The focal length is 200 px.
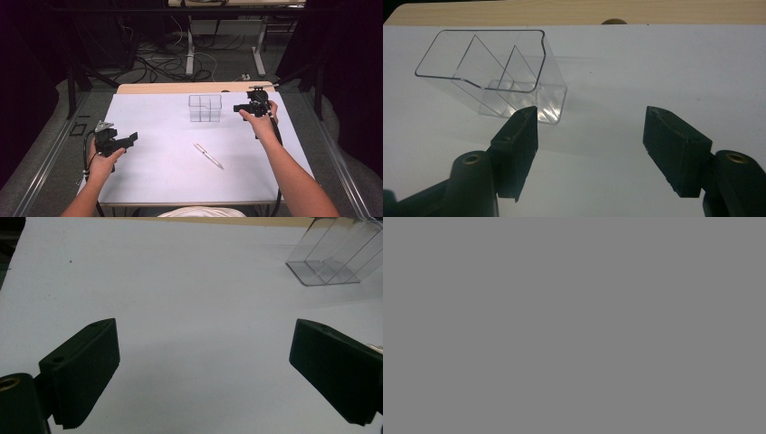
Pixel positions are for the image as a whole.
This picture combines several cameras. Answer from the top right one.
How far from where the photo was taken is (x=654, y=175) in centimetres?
20.7

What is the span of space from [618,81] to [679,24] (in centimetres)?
15.2

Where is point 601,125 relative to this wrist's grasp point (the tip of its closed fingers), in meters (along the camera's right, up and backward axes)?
(0.025, -0.014, -0.129)

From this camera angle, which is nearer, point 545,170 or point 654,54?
point 545,170

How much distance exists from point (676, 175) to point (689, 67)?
0.221 m

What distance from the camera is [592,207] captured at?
206 mm

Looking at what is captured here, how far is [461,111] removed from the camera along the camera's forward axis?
297 mm

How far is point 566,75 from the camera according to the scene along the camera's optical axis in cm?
28.3

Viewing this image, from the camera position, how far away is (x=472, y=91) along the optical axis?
0.201 meters

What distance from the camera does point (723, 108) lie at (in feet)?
0.726

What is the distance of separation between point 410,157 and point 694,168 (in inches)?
13.94

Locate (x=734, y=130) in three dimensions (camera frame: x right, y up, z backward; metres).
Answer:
(0.172, -0.024, -0.210)

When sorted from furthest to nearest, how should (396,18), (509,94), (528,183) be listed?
(396,18) → (528,183) → (509,94)

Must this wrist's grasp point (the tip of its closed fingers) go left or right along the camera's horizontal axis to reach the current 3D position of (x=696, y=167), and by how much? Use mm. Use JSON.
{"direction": "right", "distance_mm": 34}

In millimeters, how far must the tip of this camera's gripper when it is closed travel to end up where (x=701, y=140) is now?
57

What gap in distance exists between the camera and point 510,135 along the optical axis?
7.2cm

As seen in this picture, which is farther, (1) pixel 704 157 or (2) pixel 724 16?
(2) pixel 724 16

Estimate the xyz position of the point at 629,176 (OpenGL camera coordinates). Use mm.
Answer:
(60, -74, -211)

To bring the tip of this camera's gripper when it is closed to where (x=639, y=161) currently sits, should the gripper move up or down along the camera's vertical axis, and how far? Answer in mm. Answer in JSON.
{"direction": "down", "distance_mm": 52}

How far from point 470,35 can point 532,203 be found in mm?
197

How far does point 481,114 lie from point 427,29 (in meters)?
0.274

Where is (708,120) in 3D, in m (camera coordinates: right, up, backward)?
(0.151, -0.014, -0.219)

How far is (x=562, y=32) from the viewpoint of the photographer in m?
0.320

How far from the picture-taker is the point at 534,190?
22.5 centimetres

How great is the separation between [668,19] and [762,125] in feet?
0.660

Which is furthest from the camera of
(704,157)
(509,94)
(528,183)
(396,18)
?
(396,18)
